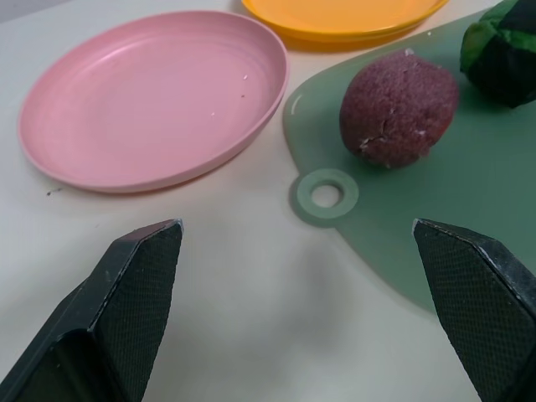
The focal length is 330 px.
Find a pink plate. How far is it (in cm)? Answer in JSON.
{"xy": [151, 100], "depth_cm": 26.1}
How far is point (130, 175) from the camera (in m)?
0.21
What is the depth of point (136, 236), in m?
0.08
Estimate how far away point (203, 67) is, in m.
0.28
